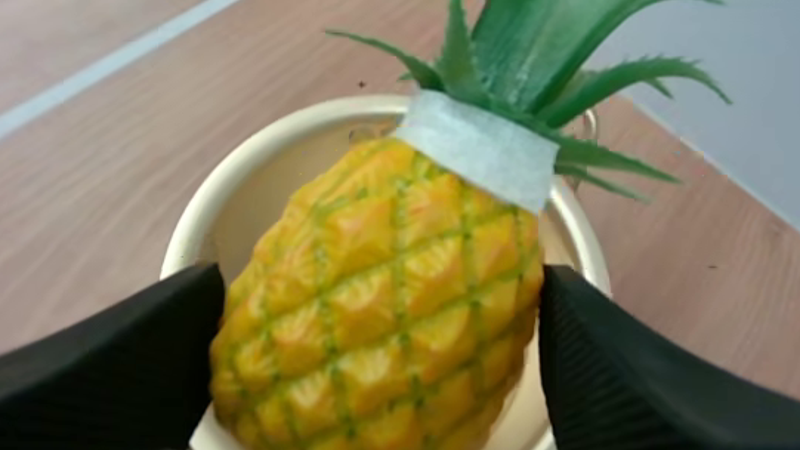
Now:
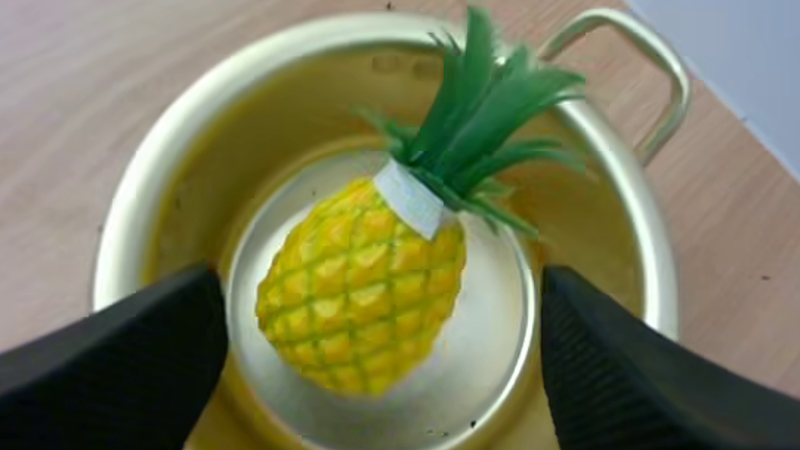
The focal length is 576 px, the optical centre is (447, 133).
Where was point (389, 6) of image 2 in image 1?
[361, 84]
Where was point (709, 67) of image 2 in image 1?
[640, 95]
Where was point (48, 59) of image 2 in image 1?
[88, 168]
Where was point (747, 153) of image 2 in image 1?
[684, 162]
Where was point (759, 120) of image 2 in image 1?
[689, 133]
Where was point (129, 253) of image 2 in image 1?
hidden
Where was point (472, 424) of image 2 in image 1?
hidden
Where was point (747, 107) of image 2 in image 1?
[678, 124]
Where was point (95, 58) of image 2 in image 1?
[126, 161]
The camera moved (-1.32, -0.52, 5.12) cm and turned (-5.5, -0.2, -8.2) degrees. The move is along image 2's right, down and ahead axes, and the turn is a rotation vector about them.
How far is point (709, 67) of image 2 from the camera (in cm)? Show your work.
Same point in image 1: (640, 95)
Lens distortion: small
With the camera's turn undone = (640, 95) rotated by (5.5, 0.2, 8.2) degrees = (651, 68)
Parallax in x = 651 − 709 = -58 px
Pixels from centre = 651 − 447 = 204 px
Depth = (focal length × move right − pixels from centre × move ahead) / parallax = (576 × (-1.32) − 204 × 5.12) / (-58) = (-760.32 − 1044.48) / (-58) = -1804.8 / (-58) = 31.1 cm
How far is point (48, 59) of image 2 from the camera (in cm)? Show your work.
Same point in image 1: (88, 168)
Lens distortion: small
With the camera's turn undone = (88, 168) rotated by (5.5, 0.2, 8.2) degrees = (92, 61)
Parallax in x = 92 − 48 = 44 px
Pixels from centre = 92 − 447 = -355 px
Depth = (focal length × move right − pixels from centre × move ahead) / parallax = (576 × (-1.32) − (-355) × 5.12) / 44 = (-760.32 − (-1817.6)) / 44 = 1057.28 / 44 = 24.0 cm
